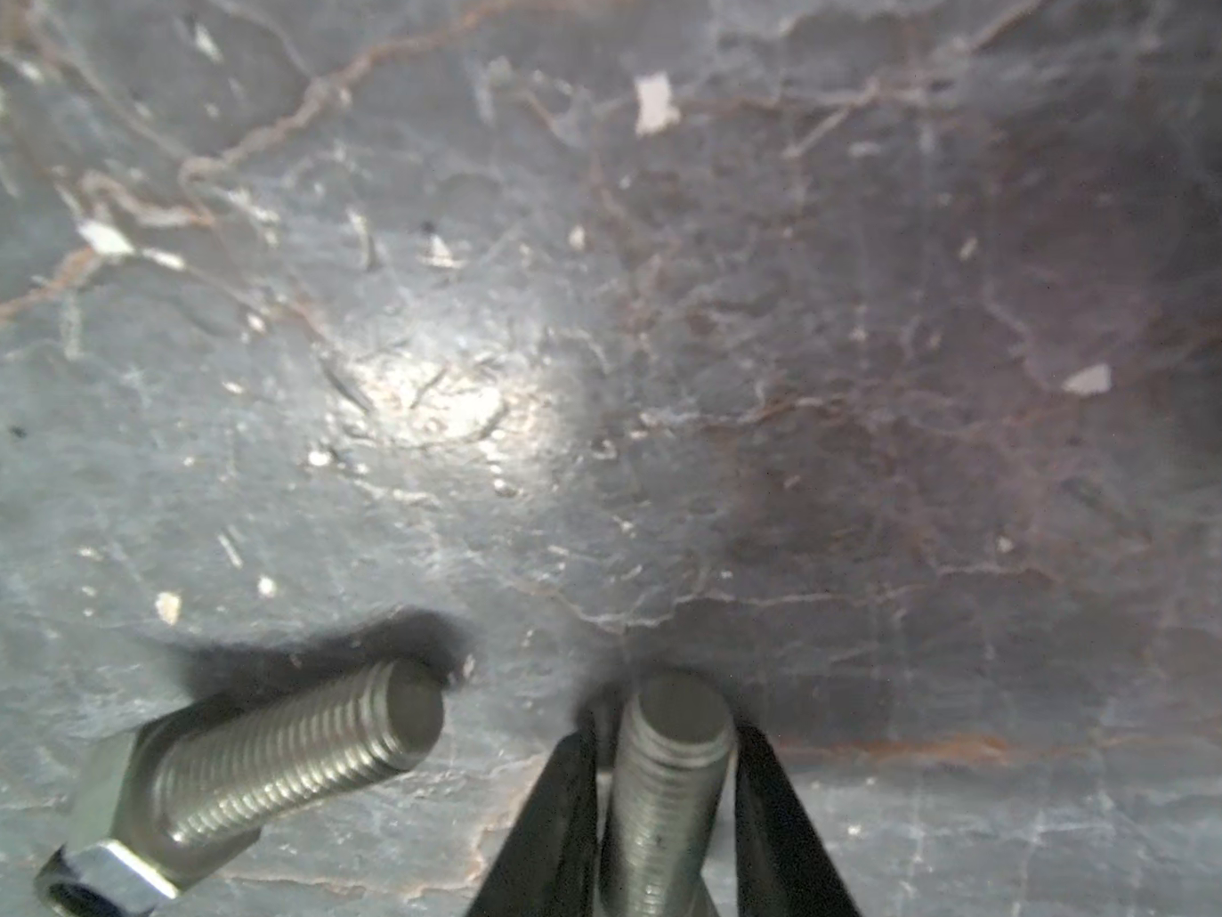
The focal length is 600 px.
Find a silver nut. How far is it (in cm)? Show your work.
Location: (119, 868)
Endpoints: (95, 744), (194, 883)
Apparent size = √((194 - 95)² + (883 - 744)²) = 171 px
Actual size ≈ 2.4 cm
Distance from the camera = focal length · actual size / apparent size = 600 · 2.4 / 171 = 8.4 cm
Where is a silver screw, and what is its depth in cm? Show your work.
Location: (676, 719)
Endpoints: (610, 803), (712, 823)
Apparent size = √((712 - 610)² + (823 - 803)²) = 104 px
Actual size ≈ 1.5 cm
Distance from the camera = focal length · actual size / apparent size = 600 · 1.5 / 104 = 8.7 cm
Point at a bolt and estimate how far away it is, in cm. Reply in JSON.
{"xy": [184, 783], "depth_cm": 8.7}
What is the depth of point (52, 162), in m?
0.07
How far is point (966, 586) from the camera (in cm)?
7.7
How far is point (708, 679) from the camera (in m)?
0.09
